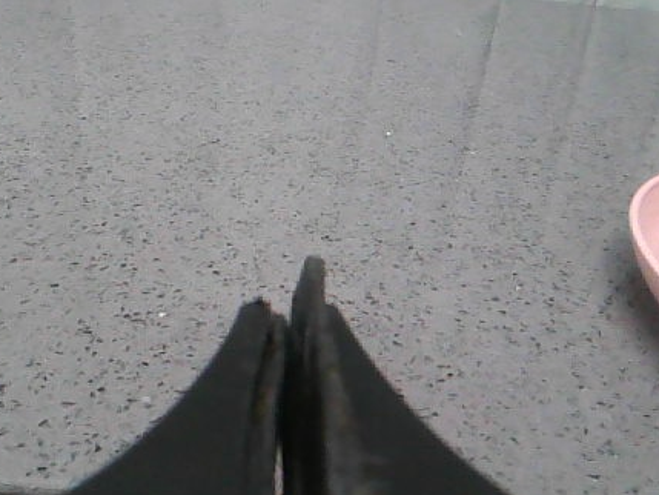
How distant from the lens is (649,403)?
23.7 cm

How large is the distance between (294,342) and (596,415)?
0.463 feet

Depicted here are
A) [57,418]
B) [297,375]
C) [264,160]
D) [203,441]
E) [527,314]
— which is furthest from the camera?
[264,160]

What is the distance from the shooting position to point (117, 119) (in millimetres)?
374

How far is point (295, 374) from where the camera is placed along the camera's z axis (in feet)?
0.378

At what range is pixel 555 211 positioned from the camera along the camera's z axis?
340 millimetres

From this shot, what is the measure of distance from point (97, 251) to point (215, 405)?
198 mm

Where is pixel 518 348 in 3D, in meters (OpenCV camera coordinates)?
(0.061, 0.032, 0.252)

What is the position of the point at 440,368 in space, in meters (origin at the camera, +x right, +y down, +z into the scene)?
(0.034, 0.037, 0.238)

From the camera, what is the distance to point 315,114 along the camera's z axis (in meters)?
0.409

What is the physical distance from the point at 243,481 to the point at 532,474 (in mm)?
155

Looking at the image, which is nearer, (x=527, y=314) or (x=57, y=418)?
(x=57, y=418)

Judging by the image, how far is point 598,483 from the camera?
0.207 metres

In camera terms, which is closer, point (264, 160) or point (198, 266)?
point (198, 266)

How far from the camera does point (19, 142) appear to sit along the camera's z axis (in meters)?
0.338

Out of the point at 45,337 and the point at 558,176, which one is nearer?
the point at 45,337

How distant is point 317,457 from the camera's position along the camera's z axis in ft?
0.284

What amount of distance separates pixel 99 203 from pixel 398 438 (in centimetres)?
24.3

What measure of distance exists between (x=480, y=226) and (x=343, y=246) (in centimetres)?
6.4

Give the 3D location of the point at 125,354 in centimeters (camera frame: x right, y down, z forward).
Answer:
(-6.1, 3.2, 22.6)

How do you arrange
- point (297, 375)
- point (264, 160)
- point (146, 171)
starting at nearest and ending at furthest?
point (297, 375), point (146, 171), point (264, 160)

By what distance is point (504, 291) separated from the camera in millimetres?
280

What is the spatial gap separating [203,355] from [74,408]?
40 millimetres
